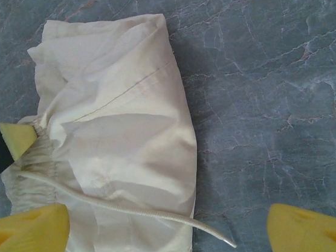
estimated depth of the drawstring at (128, 210): 0.183 m.
further back: the point at (60, 230) or the shorts at (123, 135): The shorts at (123, 135).
Distance (the point at (323, 101), the drawstring at (128, 210)): 0.169 m.
real distance the shorts at (123, 135) to the point at (177, 69): 0.071 m.
the point at (118, 143) distance from viewpoint: 0.190 m.
Euclidean distance the point at (179, 169) to the point at (194, 162): 0.015 m.
viewer distance to the point at (179, 169): 0.190 m.
estimated 3D distance, the point at (118, 143) to the point at (60, 230): 0.106 m.
